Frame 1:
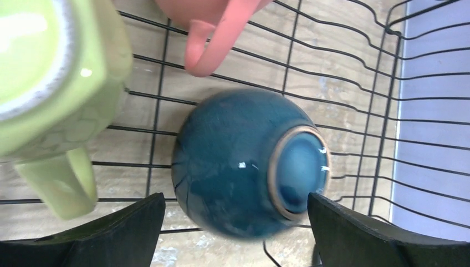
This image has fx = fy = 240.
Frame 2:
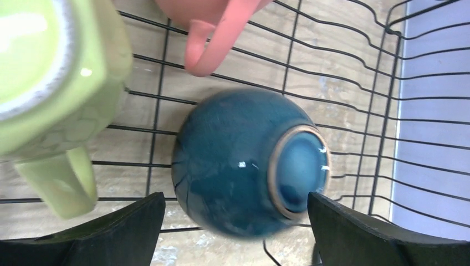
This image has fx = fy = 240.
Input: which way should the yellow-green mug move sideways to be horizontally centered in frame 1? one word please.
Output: Right.
